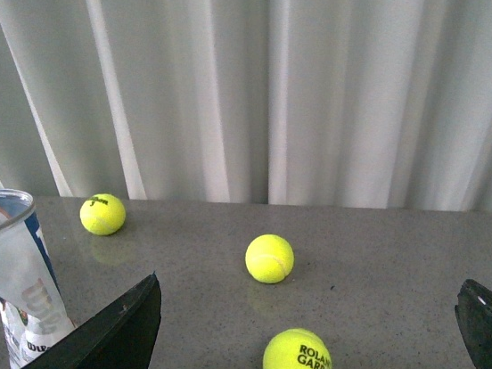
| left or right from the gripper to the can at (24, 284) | left |
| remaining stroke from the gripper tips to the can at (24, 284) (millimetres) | 115 |
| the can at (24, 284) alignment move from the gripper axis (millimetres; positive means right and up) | [-189, -106] |
